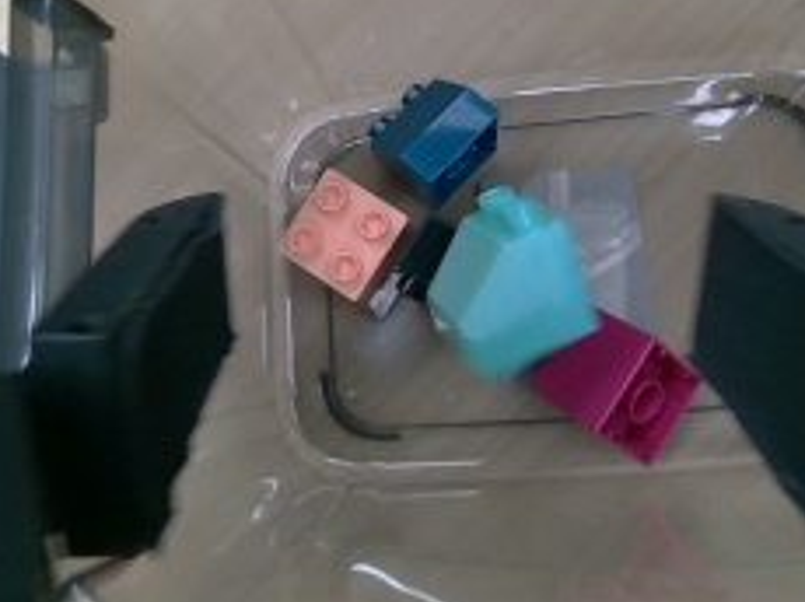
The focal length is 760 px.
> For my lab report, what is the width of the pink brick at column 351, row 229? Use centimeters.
Something like 3.5cm.
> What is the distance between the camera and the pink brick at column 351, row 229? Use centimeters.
Approximately 24.0cm.
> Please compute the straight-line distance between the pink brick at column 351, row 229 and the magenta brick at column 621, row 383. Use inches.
That's roughly 3.6in.
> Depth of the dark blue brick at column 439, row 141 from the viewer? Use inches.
Maybe 9.2in.
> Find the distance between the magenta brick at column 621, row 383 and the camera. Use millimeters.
The magenta brick at column 621, row 383 sits about 208mm away.
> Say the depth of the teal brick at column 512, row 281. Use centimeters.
21.2cm from the camera.
